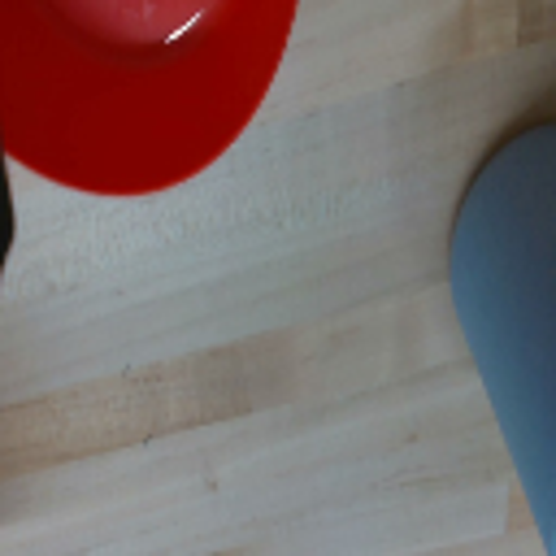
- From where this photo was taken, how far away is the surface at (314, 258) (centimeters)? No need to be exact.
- About 22 centimeters from the camera.
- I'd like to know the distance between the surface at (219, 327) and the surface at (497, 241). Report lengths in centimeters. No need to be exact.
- They're about 12 centimeters apart.
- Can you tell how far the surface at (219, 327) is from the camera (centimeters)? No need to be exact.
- 23 centimeters or so.
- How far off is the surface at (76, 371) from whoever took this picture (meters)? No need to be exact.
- It's about 0.24 meters away.
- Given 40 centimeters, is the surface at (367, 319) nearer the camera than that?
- Yes
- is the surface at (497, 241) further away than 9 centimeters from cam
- Yes
